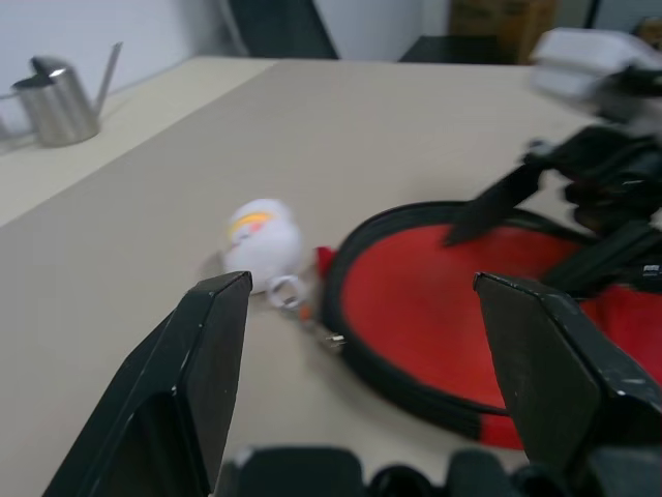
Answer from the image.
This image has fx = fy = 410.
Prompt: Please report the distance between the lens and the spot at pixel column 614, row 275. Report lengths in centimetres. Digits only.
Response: 18.6

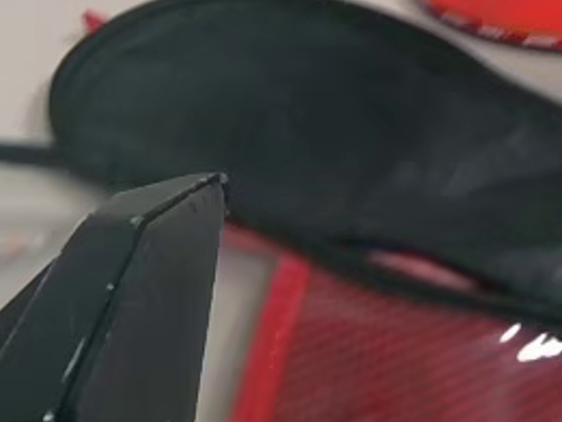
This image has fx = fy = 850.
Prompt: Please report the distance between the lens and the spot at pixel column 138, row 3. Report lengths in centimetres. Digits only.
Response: 48.9

